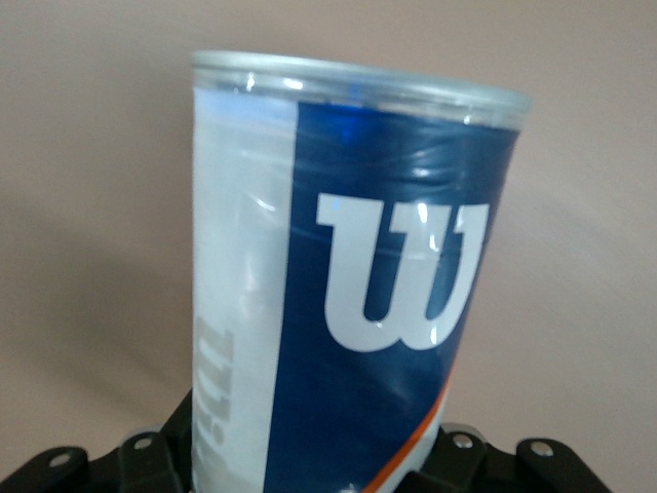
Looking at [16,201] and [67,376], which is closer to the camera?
[16,201]

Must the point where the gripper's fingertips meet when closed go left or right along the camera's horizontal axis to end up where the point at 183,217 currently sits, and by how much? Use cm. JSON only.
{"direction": "left", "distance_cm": 7.2}

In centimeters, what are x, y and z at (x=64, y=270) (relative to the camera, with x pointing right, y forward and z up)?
(-16.5, 24.3, -1.4)

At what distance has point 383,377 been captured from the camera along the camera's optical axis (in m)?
0.09

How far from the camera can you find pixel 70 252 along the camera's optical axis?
240 mm

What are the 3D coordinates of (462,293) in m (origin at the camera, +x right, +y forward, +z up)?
(0.044, 0.133, -0.015)

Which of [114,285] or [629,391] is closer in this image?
[629,391]

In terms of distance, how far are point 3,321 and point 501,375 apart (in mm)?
312

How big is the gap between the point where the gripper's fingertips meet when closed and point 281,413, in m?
0.08

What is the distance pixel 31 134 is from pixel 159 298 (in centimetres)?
11.9

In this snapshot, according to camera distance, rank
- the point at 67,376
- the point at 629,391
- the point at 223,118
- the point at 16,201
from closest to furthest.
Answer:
the point at 223,118 → the point at 629,391 → the point at 16,201 → the point at 67,376

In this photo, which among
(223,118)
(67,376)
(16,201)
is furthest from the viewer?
(67,376)

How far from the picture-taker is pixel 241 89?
8.3cm

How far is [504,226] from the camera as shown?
196 mm

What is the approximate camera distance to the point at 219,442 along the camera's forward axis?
9.5cm

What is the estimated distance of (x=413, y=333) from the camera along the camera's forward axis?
93 mm

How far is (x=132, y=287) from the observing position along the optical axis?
238mm

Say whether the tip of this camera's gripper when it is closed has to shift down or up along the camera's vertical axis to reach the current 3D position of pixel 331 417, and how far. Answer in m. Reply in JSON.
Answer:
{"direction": "up", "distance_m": 0.021}

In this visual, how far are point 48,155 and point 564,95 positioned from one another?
0.28 m

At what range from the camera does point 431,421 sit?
0.10m

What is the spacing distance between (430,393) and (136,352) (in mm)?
211

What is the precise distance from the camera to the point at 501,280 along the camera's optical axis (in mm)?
203

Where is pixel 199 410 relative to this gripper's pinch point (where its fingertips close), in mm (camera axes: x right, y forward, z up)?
(-22, -64, 19)

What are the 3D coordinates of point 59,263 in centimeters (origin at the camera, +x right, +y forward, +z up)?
(-16.8, 24.3, -0.9)

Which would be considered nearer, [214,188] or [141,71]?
[214,188]

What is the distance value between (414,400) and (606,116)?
16.5 cm

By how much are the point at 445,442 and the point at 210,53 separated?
0.628 feet
